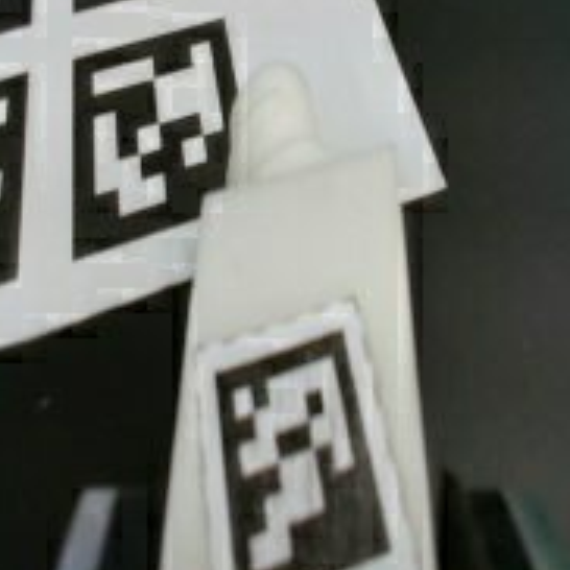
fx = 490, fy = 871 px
Say the depth of the stool leg at <299, 383>. approx. 2.8 inches
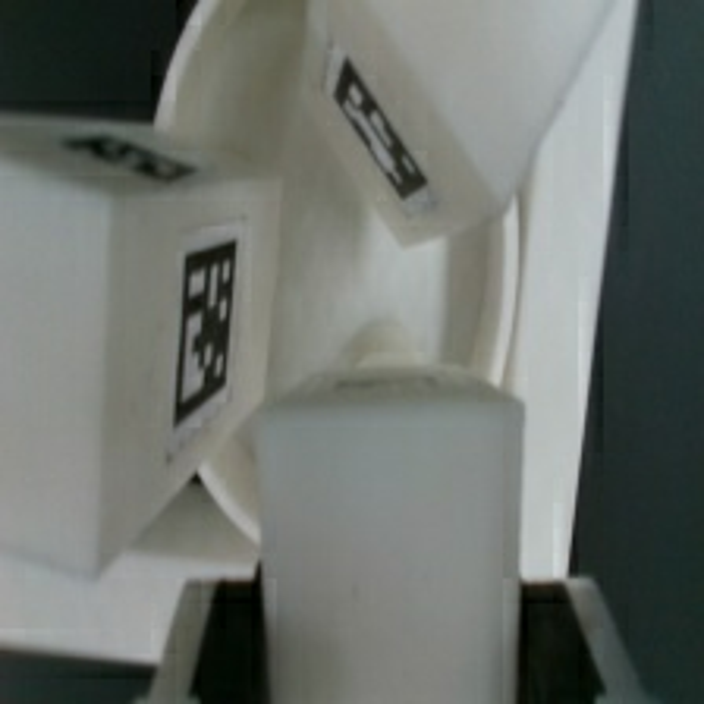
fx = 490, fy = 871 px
Say the depth of the round seat disc at <504, 315>. approx. 5.4 inches
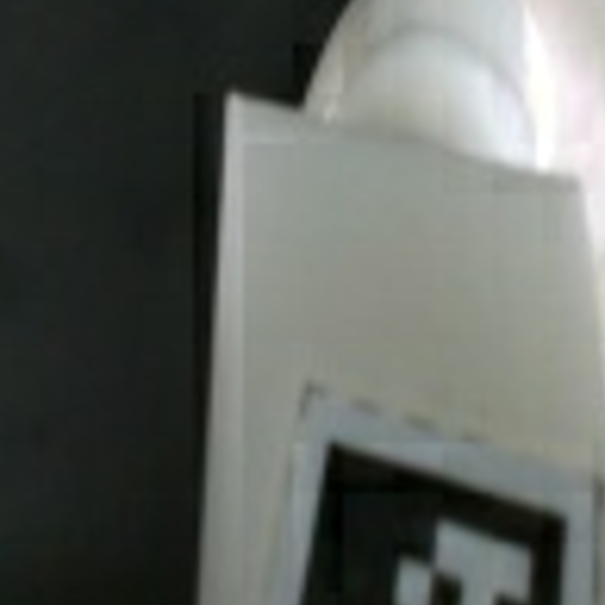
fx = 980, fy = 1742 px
Say the depth of point <21, 34>. approx. 8.4 inches
